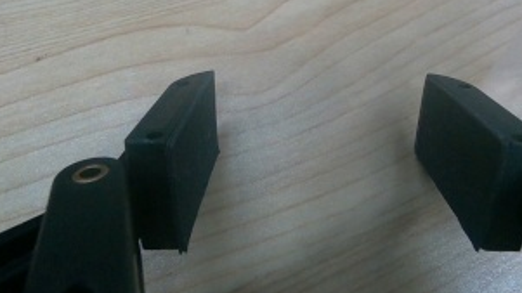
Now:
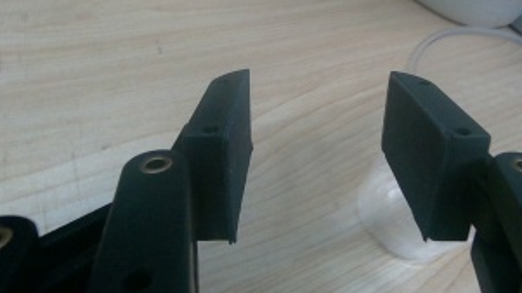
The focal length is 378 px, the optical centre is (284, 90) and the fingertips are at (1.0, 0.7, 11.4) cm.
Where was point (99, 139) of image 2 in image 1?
[32, 46]
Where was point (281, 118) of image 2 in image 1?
[320, 5]
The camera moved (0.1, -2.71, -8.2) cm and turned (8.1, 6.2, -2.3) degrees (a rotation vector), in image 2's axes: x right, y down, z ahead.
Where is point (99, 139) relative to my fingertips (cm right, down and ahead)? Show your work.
Match in image 1: (32, 46)
Lens distortion: small
With the camera's turn undone = (32, 46) rotated by (-8.1, -6.2, 2.3) degrees = (-28, 87)
Disparity in x = -28 - 99 = -127 px
Pixels from centre = -28 - 284 = -312 px
Depth = (focal length * move right - pixels from centre * move ahead) / disparity = (378 * 0.1 - (-312) * (-8.2)) / (-127) = (37.8 - 2558.4) / (-127) = -2520.6 / (-127) = 19.8 cm
Right of the camera = (x - centre x) * depth / focal length = (99 - 284) * 19.8 / 378 = -9.7 cm
Down from the camera = (y - centre y) * depth / focal length = (139 - 90) * 19.8 / 378 = 2.6 cm
Offset = (right, down, depth) - fingertips = (-9.7, 2.6, 19.8) - (1.0, 0.7, 11.4) = (-10.7, 1.9, 8.4) cm
Between the fingers? no
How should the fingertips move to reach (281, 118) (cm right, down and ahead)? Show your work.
Match in image 1: (320, 5)
Lens distortion: small
With the camera's turn undone = (320, 5) rotated by (-8.1, -6.2, 2.3) degrees = (281, 61)
Disparity in y = 61 - 118 = -57 px
Pixels from centre = 61 - 90 = -29 px
Depth = (focal length * move down - pixels from centre * move ahead) / disparity = (378 * (-2.71) - (-29) * (-8.2)) / (-57) = (-1024.38 - 237.8) / (-57) = -1262.18 / (-57) = 22.1 cm
Right of the camera = (x - centre x) * depth / focal length = (281 - 284) * 22.1 / 378 = -0.2 cm
Down from the camera = (y - centre y) * depth / focal length = (118 - 90) * 22.1 / 378 = 1.6 cm
Offset = (right, down, depth) - fingertips = (-0.2, 1.6, 22.1) - (1.0, 0.7, 11.4) = (-1.2, 0.9, 10.7) cm
Between the fingers? no
